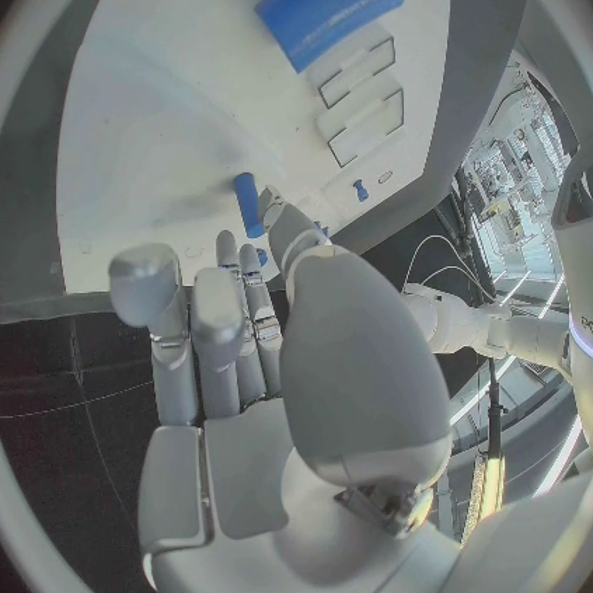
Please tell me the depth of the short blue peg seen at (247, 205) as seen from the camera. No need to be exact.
13 cm
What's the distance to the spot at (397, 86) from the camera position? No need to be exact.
9 cm
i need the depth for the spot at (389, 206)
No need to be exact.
36 cm
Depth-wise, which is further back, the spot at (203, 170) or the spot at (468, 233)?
The spot at (468, 233)
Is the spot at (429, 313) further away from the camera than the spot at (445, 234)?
No
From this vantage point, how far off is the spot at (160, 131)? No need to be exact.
8 cm
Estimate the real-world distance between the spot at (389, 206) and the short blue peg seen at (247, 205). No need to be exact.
35 cm
